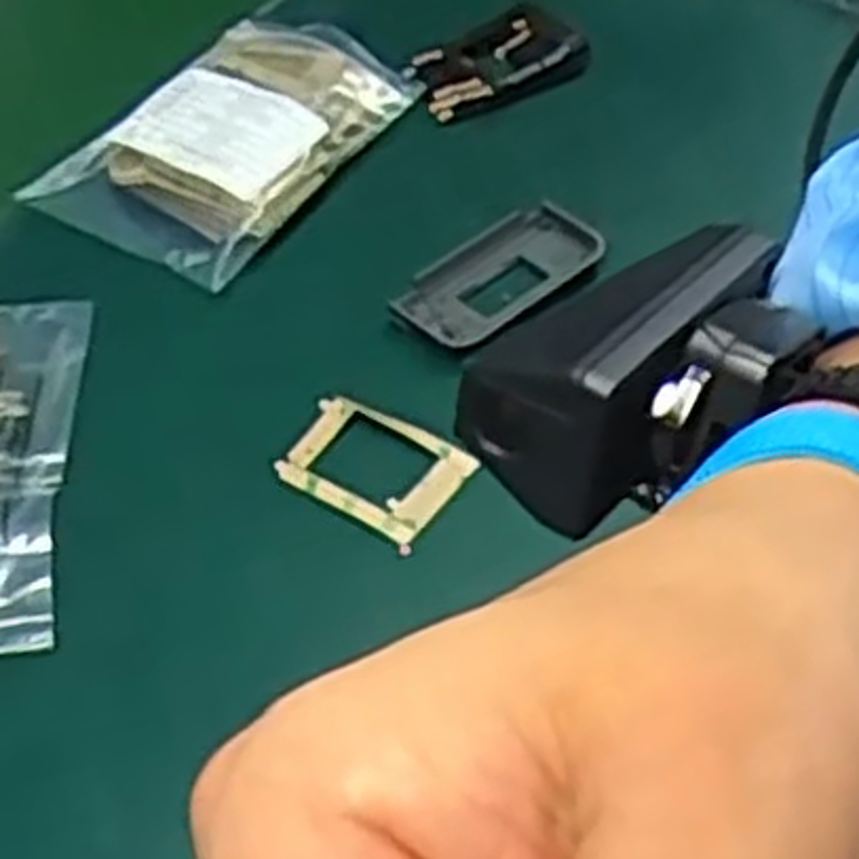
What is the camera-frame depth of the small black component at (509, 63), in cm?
57.8
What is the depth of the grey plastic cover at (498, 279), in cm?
50.1
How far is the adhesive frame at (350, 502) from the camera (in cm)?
44.7
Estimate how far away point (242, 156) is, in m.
0.529
